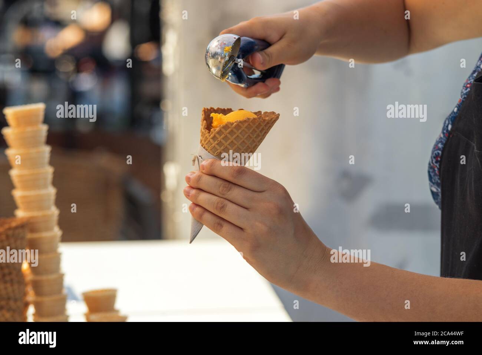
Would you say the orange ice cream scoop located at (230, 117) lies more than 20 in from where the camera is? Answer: yes
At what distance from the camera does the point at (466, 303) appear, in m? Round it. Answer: Somewhere near 0.89 m.
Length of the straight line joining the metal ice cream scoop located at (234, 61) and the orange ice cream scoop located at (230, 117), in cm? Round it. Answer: I'd say 7 cm.
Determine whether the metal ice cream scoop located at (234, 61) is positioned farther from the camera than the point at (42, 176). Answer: no
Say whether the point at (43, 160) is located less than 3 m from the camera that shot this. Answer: yes
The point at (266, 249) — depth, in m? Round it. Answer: It's roughly 0.91 m from the lens.
